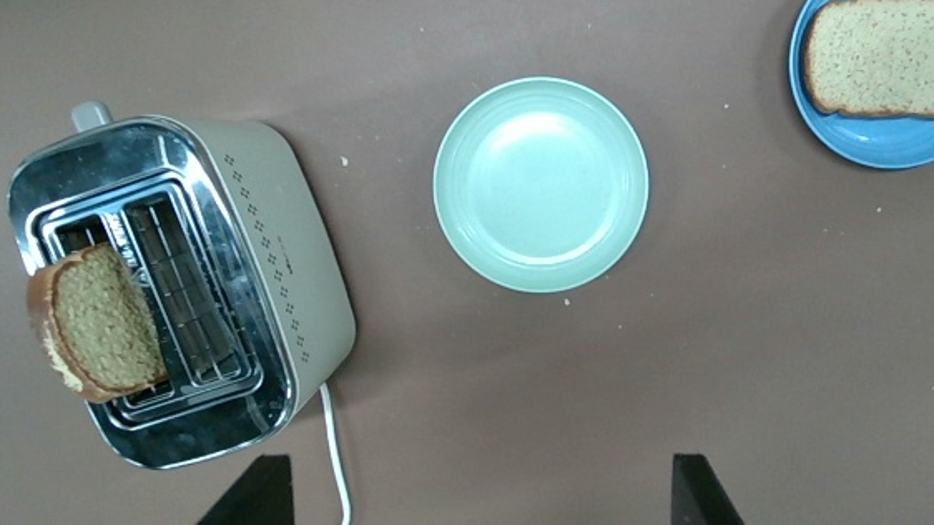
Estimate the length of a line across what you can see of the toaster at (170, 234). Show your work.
True size ≈ 24.5 cm
Edge pixels: (120, 120), (260, 440)
Size in pixels = √((260 - 120)² + (440 - 120)²) = 349 px
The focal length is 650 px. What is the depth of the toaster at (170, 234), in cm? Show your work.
Distance = focal length · true size / size in pixels = 650 · 24.5 / 349 = 45.6 cm
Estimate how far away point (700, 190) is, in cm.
61.6
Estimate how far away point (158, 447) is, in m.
0.465
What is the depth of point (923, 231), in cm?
61.6
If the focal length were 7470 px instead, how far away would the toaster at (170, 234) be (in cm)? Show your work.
Distance = focal length · true size / size in pixels = 7470 · 24.5 / 349 = 524.4 cm
